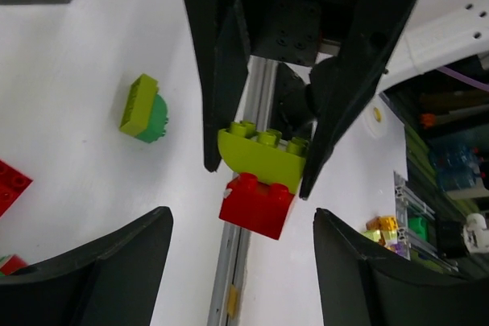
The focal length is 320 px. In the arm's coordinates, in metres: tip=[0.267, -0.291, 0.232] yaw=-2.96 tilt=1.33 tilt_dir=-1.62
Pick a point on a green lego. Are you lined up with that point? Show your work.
Green lego: at (275, 160)
Spot straight below the gripper: (231, 218)
Offset right in the picture ≈ 0.013 m
Offset up in the picture ≈ 0.028 m
Picture right, in the arm's axes = (cos(yaw), sin(yaw)) = (cos(-2.96), sin(-2.96)) = (-0.984, -0.181)
Picture up, in the arm's axes = (-sin(yaw), cos(yaw)) = (0.181, -0.984)
Move = offset right * picture right + offset up * picture up = 0.013 * (-0.984, -0.181) + 0.028 * (0.181, -0.984) = (-0.008, -0.030) m
Target = tip + move = (0.267, -0.291) + (-0.008, -0.030) = (0.259, -0.321) m
Length of the move = sqrt((-0.008)^2 + (-0.030)^2) = 0.031 m
Lined up (within 0.02 m)? 0.031 >= 0.02, so no
